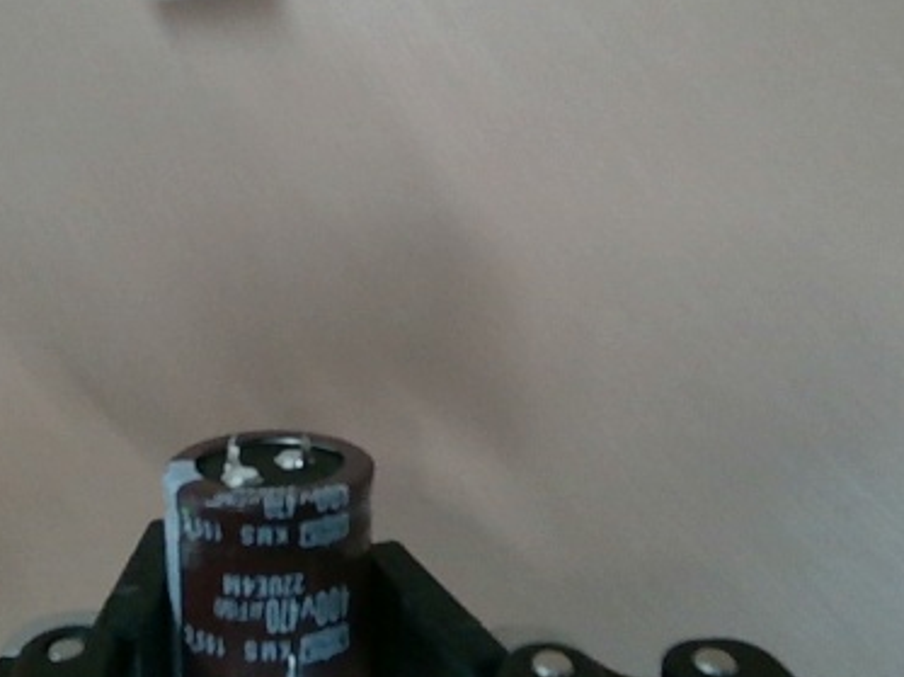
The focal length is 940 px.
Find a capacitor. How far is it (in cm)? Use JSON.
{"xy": [265, 508], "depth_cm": 12.1}
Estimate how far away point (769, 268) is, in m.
0.173
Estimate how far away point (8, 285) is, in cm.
19.9
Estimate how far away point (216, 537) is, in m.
0.123
